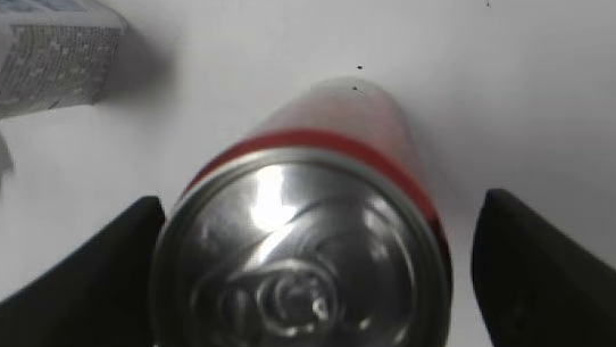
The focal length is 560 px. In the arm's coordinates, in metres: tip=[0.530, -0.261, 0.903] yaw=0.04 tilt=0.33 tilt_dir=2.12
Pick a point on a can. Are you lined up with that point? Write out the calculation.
Can: at (301, 281)
Where the gripper would land: (325, 240)
Gap right in the picture ≈ 0.000 m
Gap up in the picture ≈ 0.005 m (measured in the arm's xy plane; from this camera angle, the point appears below the landing spot)
Picture right, in the arm's axes = (cos(yaw), sin(yaw)) = (cos(0.04), sin(0.04)) = (0.999, 0.040)
Picture up, in the arm's axes = (-sin(yaw), cos(yaw)) = (-0.040, 0.999)
Move = gap right · picture right + gap up · picture up = 0.000 · (0.999, 0.040) + 0.005 · (-0.040, 0.999) = (0.000, 0.005) m
Goal = tip + move = (0.530, -0.261) + (0.000, 0.005) = (0.530, -0.256) m
Distance to move = √(0.000² + 0.005²) = 0.005 m
Lined up (within 0.02 m)? 0.005 < 0.02, so yes
